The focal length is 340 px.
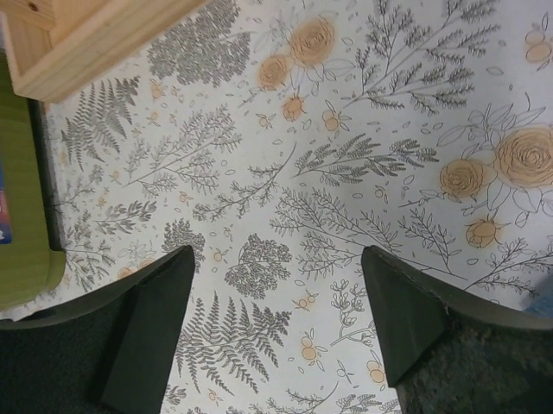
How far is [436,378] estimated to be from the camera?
0.260 feet

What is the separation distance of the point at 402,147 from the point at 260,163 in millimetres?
121

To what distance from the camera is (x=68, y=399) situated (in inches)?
2.60

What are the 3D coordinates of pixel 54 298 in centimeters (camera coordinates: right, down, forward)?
(-30.9, 12.1, 46.1)

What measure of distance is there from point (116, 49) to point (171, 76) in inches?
2.85

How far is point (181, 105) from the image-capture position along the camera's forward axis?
1.129 feet

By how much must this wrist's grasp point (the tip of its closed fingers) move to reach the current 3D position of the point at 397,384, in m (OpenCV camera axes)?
(0.038, 0.037, -0.042)

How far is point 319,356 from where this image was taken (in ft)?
0.931

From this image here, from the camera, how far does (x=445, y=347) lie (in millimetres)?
75

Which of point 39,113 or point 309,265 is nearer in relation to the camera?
point 309,265

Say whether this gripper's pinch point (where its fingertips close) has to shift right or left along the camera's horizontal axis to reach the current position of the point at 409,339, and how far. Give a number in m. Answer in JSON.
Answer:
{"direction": "right", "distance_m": 0.038}

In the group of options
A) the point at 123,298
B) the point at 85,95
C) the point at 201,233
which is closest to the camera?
the point at 123,298

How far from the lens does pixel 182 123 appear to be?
344 mm

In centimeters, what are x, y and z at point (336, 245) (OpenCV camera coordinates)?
(4.6, 2.8, 27.4)

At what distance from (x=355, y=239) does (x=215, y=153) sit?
0.513 feet

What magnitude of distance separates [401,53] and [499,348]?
241 millimetres

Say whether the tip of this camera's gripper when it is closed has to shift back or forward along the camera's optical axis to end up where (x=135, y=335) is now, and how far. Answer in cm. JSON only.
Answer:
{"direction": "back", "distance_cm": 6.0}

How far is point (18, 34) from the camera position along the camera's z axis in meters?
0.401

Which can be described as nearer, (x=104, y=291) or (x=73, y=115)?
(x=104, y=291)

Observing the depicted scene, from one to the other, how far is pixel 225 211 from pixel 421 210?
0.569 feet

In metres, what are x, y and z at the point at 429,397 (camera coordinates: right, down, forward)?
(0.037, 0.047, 0.083)

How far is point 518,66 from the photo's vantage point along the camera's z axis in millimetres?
214

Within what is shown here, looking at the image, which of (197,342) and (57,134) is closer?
(197,342)

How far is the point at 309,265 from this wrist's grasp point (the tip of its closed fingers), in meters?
0.141

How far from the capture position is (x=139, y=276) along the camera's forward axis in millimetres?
105

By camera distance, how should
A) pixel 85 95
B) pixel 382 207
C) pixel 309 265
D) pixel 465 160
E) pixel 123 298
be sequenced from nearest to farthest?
pixel 123 298 → pixel 465 160 → pixel 382 207 → pixel 309 265 → pixel 85 95

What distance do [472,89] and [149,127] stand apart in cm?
30.6
